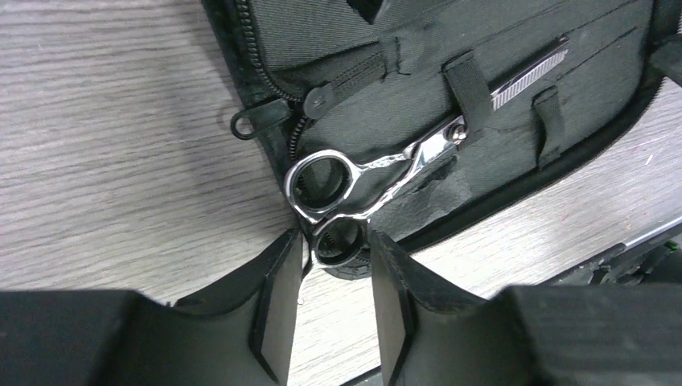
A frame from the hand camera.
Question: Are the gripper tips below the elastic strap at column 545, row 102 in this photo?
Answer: Yep.

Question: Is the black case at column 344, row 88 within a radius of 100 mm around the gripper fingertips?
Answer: Yep.

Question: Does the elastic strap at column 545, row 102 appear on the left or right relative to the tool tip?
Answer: Right.

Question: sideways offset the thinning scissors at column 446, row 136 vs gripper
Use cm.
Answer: 4.9 cm to the right.

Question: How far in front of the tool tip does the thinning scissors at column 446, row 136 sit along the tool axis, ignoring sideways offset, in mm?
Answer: 32 mm.

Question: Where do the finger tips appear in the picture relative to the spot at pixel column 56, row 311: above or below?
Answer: Above.

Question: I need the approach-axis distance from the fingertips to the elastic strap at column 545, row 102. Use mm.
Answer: 61 mm.

